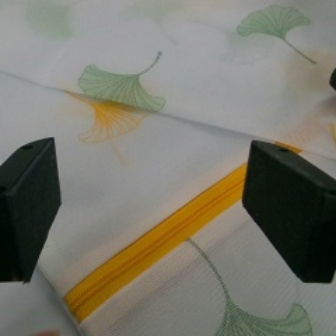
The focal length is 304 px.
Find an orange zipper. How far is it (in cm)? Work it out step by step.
Pixel: (164, 233)
Edge pixels: (151, 230), (169, 252)
Apparent size = √((169 − 151)² + (252 − 230)²) = 28 px
Physical size ≈ 1.2 cm
Distance from the camera = focal length × physical size / apparent size = 304 × 1.2 / 28 = 13.0 cm
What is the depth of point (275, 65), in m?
0.191
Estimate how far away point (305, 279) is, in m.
0.076
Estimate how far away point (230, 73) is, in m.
0.187
